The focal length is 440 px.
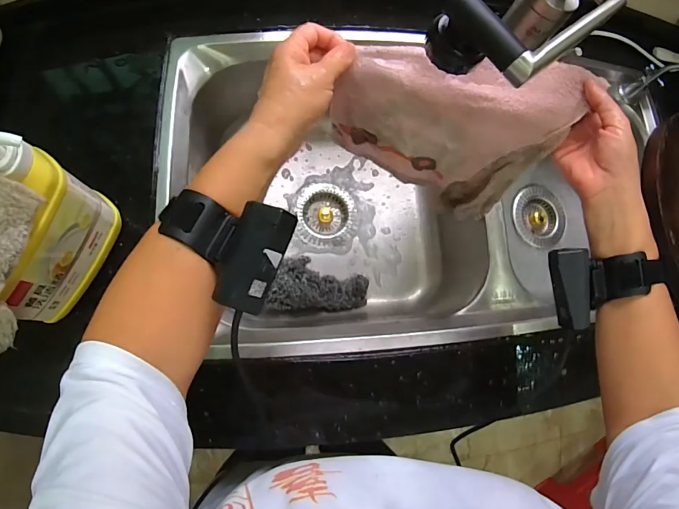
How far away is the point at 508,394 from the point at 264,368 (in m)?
0.275

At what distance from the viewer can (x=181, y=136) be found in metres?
0.487

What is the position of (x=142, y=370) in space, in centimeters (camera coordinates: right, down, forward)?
(-12.1, 7.1, 24.7)

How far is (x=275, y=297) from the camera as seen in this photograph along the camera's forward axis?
612mm

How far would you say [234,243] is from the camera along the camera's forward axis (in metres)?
0.274

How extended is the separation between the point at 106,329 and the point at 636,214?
0.413 metres

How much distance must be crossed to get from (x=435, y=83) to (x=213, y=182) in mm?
207

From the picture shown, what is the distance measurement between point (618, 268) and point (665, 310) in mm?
59

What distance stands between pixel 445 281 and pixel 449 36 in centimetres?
39.9

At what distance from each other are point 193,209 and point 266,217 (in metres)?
0.052

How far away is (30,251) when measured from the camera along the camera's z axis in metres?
0.282

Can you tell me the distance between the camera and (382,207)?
700 millimetres

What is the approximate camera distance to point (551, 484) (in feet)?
3.991

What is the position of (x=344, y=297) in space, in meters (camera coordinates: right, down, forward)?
(0.007, 0.062, 0.644)

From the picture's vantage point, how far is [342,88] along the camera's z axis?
37.6 centimetres

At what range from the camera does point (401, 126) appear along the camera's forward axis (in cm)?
41.8

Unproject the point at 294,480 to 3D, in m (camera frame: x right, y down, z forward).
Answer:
(-0.029, 0.142, 0.250)

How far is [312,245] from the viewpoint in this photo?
0.672 m

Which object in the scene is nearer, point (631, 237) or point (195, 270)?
point (195, 270)
